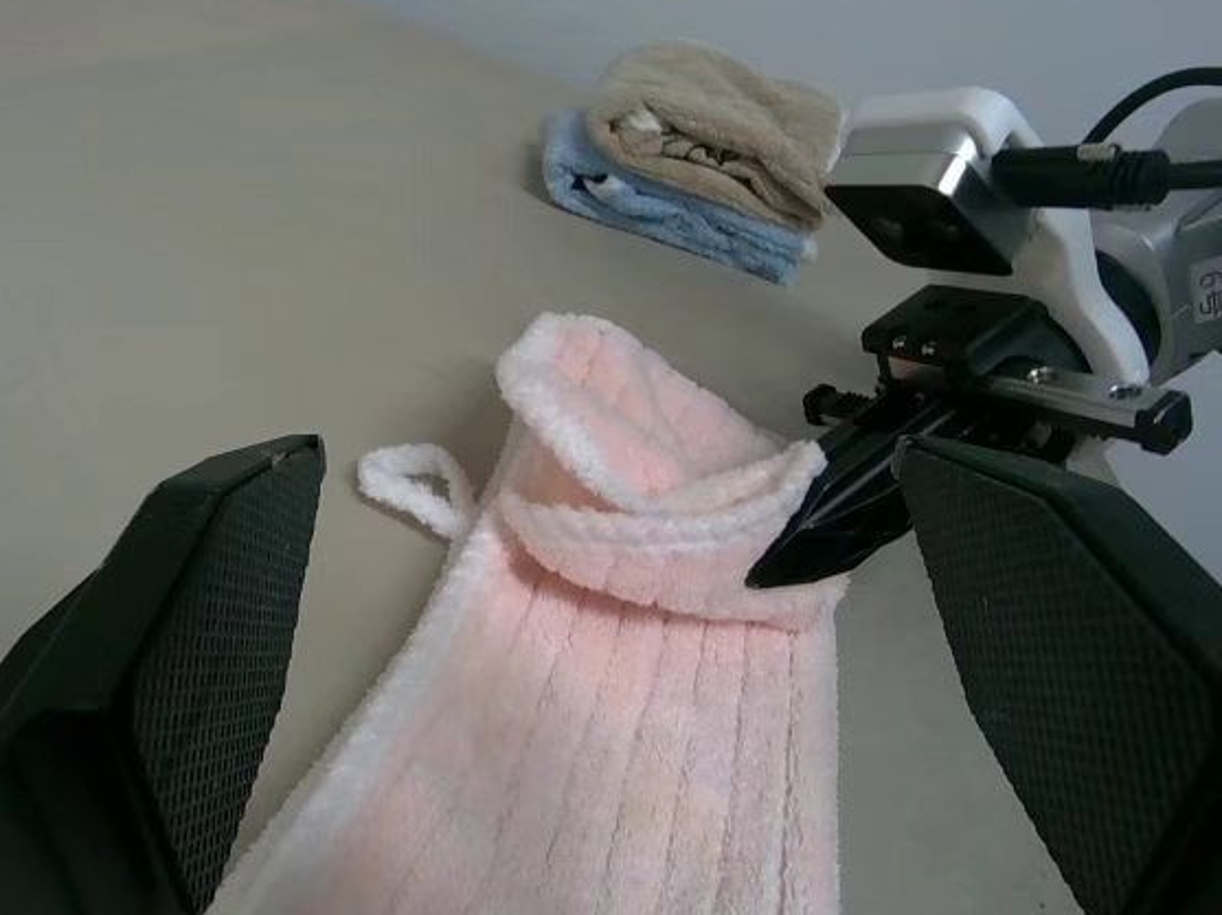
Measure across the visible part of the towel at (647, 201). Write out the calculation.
Physical size ≈ 14.8 cm
Edges: (545, 147), (791, 278)
Size in the image = √((791 - 545)² + (278 - 147)²) = 279 px
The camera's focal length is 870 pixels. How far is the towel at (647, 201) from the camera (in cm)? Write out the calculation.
Depth = focal length × physical size / size in the image = 870 × 14.8 / 279 = 46.2 cm
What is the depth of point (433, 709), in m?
0.186
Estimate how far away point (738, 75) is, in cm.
47.0
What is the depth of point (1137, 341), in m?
0.236
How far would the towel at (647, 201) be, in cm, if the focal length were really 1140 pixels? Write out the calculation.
Depth = focal length × physical size / size in the image = 1140 × 14.8 / 279 = 60.5 cm
